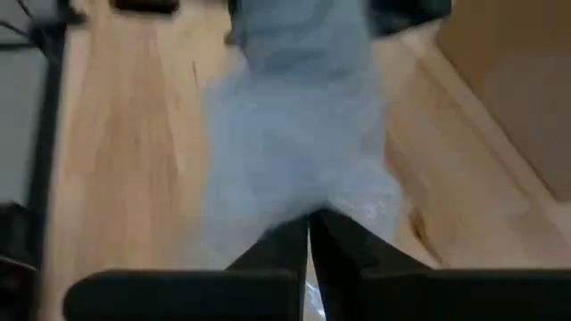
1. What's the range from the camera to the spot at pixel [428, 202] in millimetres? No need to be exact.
237
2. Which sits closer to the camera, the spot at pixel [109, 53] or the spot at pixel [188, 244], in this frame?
spot at pixel [188, 244]
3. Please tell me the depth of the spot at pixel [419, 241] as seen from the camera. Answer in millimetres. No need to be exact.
218
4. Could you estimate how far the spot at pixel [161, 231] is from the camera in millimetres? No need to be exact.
216
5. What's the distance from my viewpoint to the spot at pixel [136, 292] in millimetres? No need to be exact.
34
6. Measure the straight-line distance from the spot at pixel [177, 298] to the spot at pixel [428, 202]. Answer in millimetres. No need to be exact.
243
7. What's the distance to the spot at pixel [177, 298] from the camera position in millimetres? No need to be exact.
34
